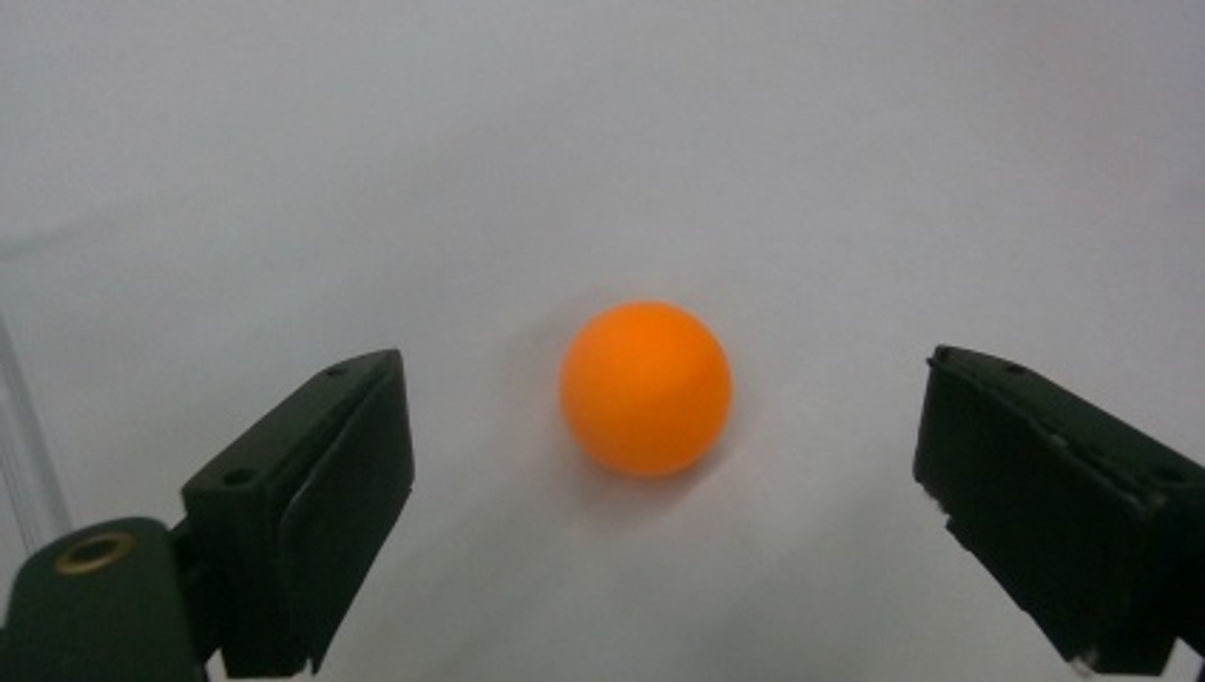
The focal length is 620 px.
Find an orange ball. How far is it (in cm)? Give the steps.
Location: (646, 379)
Edge pixels: (645, 302), (645, 475)
Size in pixels = 475 - 302 = 173 px
Actual size ≈ 3.8 cm
Distance from the camera = focal length * actual size / size in pixels = 620 * 3.8 / 173 = 13.6 cm
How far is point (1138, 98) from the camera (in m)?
0.243
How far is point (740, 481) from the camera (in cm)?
15.7
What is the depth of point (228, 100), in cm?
19.0
